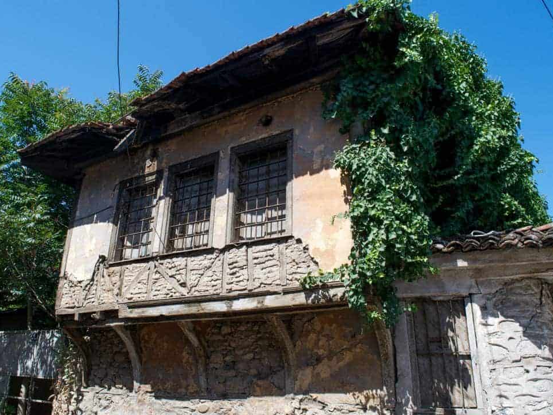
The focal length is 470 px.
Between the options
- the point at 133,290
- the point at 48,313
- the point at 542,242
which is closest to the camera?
the point at 542,242

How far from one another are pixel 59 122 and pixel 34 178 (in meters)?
1.72

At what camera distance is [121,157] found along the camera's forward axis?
10.0 meters

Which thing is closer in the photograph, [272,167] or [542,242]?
[542,242]

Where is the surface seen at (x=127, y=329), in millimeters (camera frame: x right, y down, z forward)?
(-2668, 2193, 8431)

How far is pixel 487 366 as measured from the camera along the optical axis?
5872 mm

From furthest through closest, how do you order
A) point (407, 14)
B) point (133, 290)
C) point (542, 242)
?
1. point (133, 290)
2. point (407, 14)
3. point (542, 242)

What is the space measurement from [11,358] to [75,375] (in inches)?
104

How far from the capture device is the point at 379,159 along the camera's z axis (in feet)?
21.0

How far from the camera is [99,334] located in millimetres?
9385

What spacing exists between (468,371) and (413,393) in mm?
738

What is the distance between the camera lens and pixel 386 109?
680 centimetres

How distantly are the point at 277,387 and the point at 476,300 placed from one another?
3.07 meters

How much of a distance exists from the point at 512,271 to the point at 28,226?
9641mm

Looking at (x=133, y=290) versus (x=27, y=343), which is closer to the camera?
(x=133, y=290)

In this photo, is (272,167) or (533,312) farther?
(272,167)

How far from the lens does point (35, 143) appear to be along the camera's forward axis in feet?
32.2

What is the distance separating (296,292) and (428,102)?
388cm

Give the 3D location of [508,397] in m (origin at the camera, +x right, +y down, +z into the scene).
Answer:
(2.72, 2.24, 5.65)

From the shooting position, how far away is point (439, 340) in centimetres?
633

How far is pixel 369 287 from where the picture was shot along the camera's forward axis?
19.9 ft

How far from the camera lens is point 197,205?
28.0ft

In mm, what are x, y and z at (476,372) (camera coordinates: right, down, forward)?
(2475, 2035, 5940)
